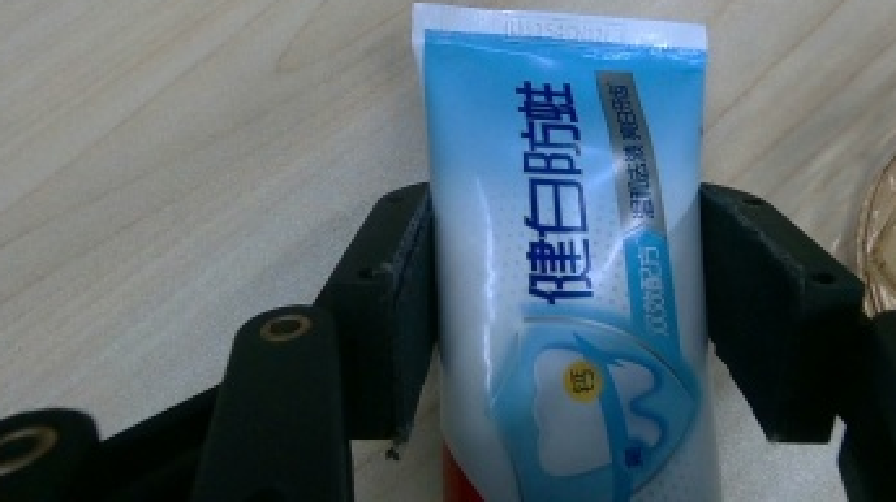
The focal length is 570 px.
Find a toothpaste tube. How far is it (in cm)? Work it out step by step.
Location: (566, 92)
Opposite edges: (440, 256), (700, 248)
Size in the image = sqrt((700 - 440)^2 + (256 - 248)^2) = 260 px
Actual size: about 3.9 cm
Distance = focal length * actual size / size in the image = 570 * 3.9 / 260 = 8.6 cm
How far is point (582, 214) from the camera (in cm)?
8.1
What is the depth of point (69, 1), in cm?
12.5
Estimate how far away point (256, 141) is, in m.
0.117
